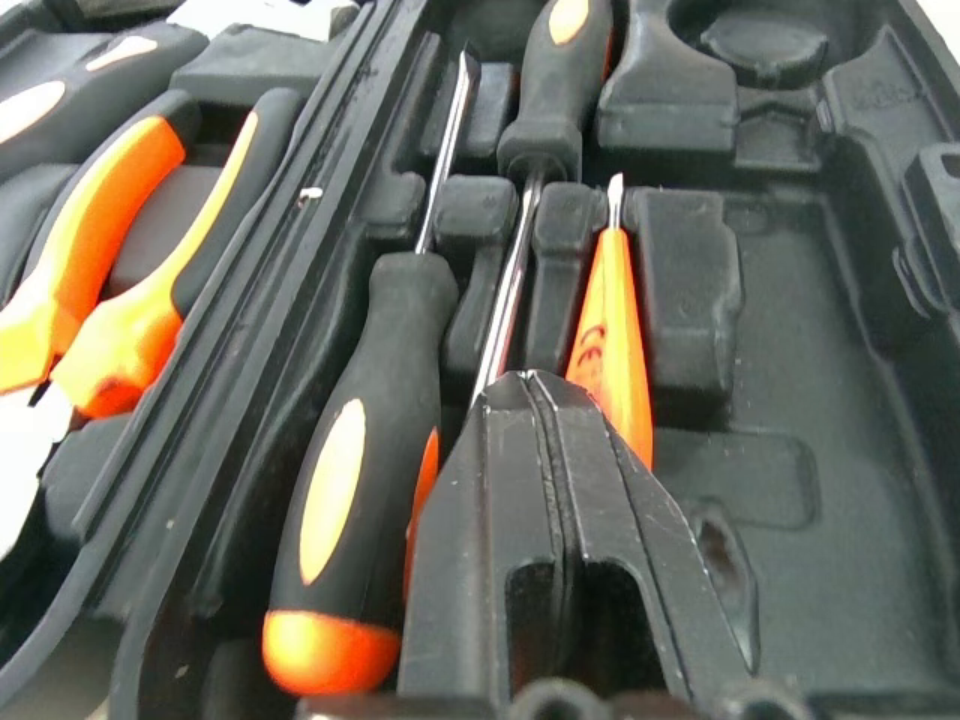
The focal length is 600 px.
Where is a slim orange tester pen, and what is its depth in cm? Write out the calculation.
Position in the image: (614, 351)
Opposite edges: (576, 329), (640, 320)
Size in the image = sqrt((640 - 576)**2 + (329 - 320)**2) = 65 px
True size ~ 1.2 cm
Depth = focal length * true size / size in the image = 600 * 1.2 / 65 = 11.1 cm
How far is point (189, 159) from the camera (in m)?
0.169
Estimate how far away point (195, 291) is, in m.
0.124
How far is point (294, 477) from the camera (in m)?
0.107
